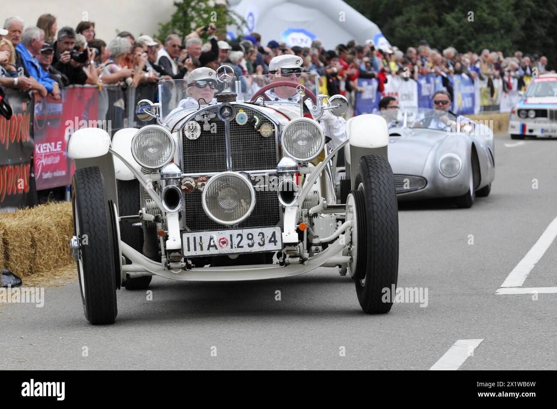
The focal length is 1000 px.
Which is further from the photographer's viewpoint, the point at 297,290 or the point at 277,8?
the point at 277,8

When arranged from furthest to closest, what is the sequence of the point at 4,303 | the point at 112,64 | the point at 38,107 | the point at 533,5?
the point at 533,5
the point at 112,64
the point at 38,107
the point at 4,303

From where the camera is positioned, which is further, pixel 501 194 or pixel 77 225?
pixel 501 194

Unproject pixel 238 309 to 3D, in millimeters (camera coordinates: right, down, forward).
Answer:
(-281, 726, 6918)

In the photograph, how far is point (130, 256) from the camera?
258 inches

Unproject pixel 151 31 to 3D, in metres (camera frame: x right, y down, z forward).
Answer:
(-2.97, -4.01, 23.19)

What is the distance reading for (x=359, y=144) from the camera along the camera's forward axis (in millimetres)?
7195

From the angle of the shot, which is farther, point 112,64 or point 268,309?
point 112,64

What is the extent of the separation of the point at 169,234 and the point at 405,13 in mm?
45009

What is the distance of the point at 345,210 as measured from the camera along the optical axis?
23.3ft

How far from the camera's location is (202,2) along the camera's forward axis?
23.6 metres

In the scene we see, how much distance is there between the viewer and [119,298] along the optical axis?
25.5 ft

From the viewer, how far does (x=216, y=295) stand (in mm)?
7551

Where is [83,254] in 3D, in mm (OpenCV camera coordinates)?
(-1211, 311, 6180)

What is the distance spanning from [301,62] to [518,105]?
58.0ft

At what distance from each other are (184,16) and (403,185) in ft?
40.2

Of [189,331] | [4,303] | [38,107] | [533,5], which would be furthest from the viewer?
[533,5]

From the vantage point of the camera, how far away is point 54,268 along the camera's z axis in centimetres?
912

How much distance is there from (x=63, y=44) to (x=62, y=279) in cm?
384

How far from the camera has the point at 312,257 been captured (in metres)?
6.64

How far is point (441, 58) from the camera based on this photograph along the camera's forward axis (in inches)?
1080
